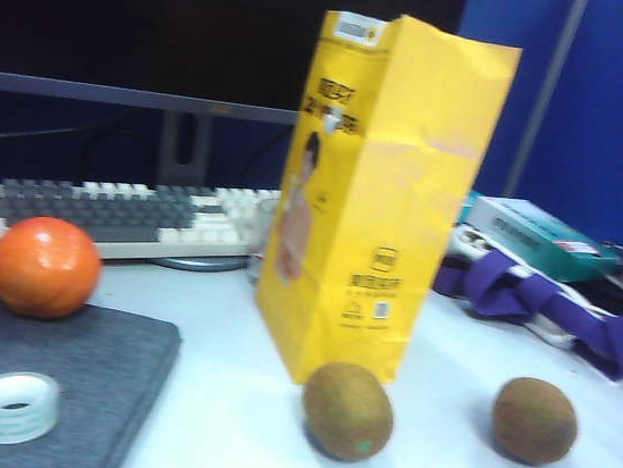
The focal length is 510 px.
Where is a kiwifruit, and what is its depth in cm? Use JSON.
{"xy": [532, 419], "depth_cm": 37.0}
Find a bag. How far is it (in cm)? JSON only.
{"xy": [385, 192], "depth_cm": 36.7}
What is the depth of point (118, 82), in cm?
51.1
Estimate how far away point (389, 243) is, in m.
0.388
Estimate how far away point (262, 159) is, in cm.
75.3
